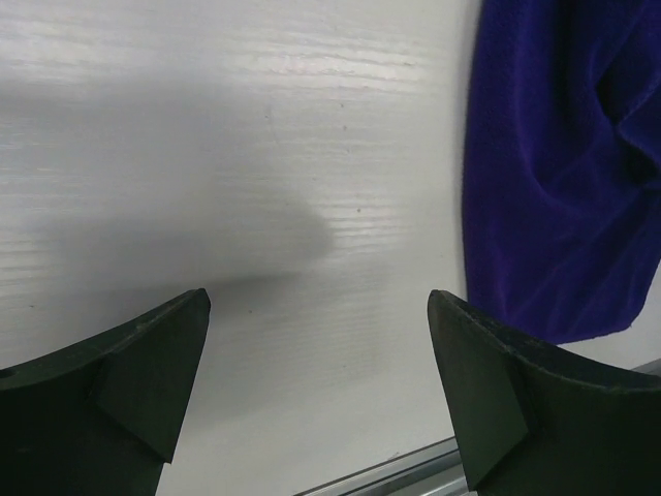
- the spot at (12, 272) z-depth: 12.5 cm
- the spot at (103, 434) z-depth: 8.3 cm
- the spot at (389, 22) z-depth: 15.4 cm
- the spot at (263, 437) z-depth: 18.9 cm
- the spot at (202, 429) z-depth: 17.3 cm
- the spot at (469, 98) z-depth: 18.1 cm
